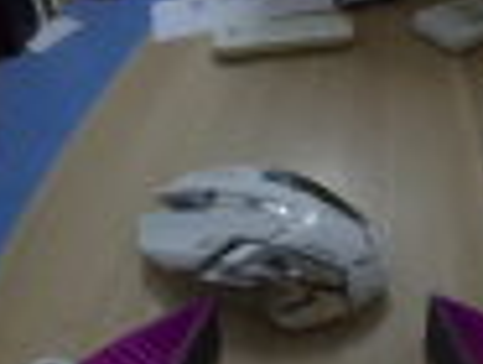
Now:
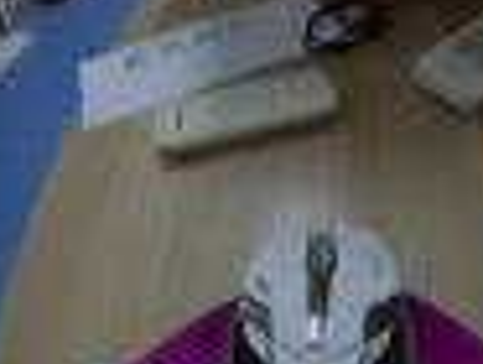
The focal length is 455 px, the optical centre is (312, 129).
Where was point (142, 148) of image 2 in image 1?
[199, 54]
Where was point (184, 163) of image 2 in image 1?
[232, 64]
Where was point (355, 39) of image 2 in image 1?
[373, 0]
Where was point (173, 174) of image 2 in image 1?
[223, 69]
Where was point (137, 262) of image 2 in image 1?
[189, 117]
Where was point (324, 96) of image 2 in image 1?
[344, 28]
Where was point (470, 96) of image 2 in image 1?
[455, 37]
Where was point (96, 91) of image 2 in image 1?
[165, 19]
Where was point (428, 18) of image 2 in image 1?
out of view
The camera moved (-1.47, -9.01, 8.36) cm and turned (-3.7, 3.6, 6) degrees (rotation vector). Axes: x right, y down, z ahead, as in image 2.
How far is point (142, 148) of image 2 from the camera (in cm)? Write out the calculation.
Match in image 1: (199, 54)
Lens distortion: too large to triangulate
Depth ≈ 28.6 cm
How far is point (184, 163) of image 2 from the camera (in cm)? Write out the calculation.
Match in image 1: (232, 64)
Lens distortion: small
With the camera's turn undone = (232, 64) rotated by (3.7, -3.6, -6) degrees = (193, 43)
Disparity in y = 43 − 163 = -120 px
Pixels from centre = 43 − 129 = -86 px
Depth = (focal length × move down − pixels from centre × move ahead) / disparity = (455 × (-9.01) − (-86) × 8.36) / (-120) = (-4099.55 − (-718.96)) / (-120) = -3380.59 / (-120) = 28.2 cm
